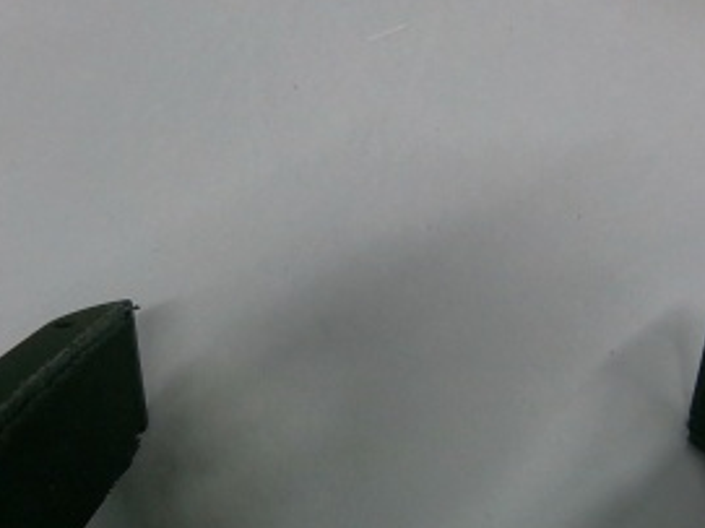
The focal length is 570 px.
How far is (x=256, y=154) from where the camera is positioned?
13.2 cm

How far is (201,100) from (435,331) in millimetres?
80

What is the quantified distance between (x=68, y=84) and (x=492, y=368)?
0.402ft

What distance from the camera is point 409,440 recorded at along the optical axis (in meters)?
0.10

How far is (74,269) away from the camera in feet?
0.40

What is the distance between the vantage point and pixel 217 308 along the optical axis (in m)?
0.12

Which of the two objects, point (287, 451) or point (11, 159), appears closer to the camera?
point (287, 451)

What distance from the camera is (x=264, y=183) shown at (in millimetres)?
128

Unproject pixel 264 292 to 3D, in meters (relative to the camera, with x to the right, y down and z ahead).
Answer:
(-0.018, 0.006, 0.116)

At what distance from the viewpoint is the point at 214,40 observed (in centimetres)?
14.8

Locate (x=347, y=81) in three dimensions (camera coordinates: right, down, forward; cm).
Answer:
(-0.1, -4.5, 14.0)

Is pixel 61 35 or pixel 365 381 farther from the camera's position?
pixel 61 35

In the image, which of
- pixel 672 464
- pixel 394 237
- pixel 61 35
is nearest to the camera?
pixel 672 464

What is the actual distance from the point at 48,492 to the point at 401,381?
61mm

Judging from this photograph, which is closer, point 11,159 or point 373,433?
point 373,433

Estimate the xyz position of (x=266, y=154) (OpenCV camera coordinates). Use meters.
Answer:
(-0.020, -0.025, 0.132)

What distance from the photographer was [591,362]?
0.351 feet

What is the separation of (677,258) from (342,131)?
78 millimetres

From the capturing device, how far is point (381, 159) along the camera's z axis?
130mm

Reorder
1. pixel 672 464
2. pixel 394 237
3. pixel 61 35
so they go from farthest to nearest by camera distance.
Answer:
1. pixel 61 35
2. pixel 394 237
3. pixel 672 464

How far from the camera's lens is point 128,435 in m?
0.09

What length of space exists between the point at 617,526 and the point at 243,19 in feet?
0.47

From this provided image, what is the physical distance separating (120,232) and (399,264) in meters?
0.06
